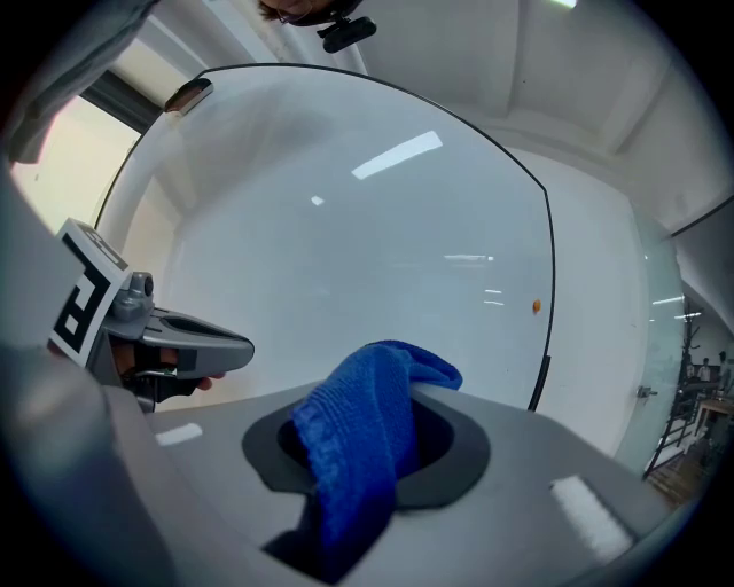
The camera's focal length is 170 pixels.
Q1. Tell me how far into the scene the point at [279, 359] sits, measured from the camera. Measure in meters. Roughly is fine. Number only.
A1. 0.23

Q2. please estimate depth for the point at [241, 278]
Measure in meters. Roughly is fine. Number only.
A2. 0.22

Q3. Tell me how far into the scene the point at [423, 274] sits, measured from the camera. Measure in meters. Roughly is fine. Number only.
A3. 0.29

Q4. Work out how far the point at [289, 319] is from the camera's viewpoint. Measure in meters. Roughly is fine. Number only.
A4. 0.23

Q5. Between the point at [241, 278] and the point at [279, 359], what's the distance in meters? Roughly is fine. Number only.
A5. 0.13

